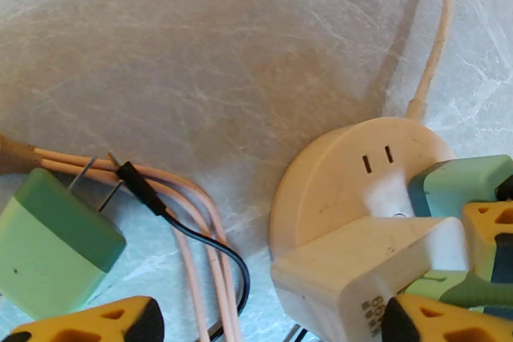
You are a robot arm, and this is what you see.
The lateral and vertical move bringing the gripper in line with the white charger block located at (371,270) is 0.035 m to the right and 0.004 m up.
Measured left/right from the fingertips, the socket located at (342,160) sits 0.040 m to the right.
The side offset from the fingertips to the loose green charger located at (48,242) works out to 0.063 m to the left.
